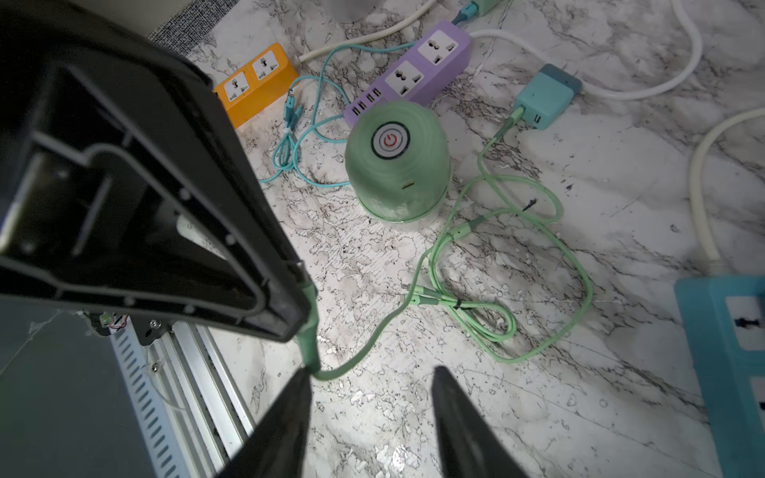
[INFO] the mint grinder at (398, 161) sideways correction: 1.7 centimeters to the right
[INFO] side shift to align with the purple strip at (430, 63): 6.3 centimeters to the right
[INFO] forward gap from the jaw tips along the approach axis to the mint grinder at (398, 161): 13.3 centimeters
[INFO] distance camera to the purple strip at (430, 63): 30.4 centimeters
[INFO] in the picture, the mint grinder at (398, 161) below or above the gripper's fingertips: above
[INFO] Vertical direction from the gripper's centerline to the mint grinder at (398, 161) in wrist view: up
